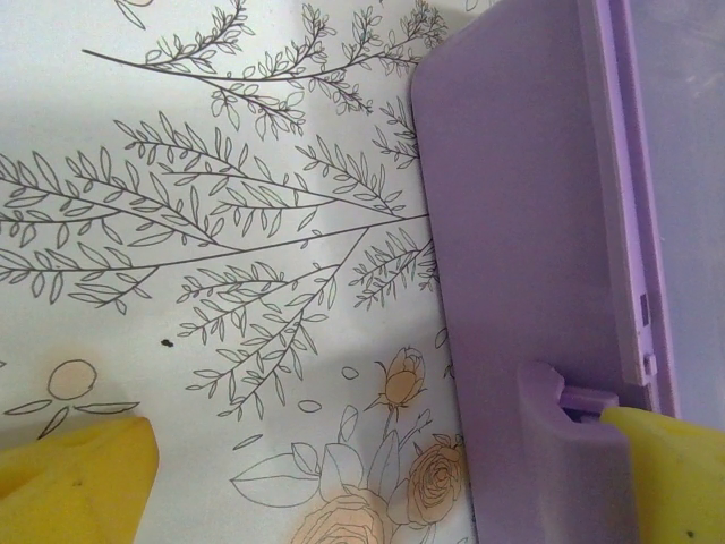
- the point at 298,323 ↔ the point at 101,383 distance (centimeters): 4.8
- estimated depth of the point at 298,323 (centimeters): 12.1
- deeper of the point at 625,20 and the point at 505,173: point at 505,173
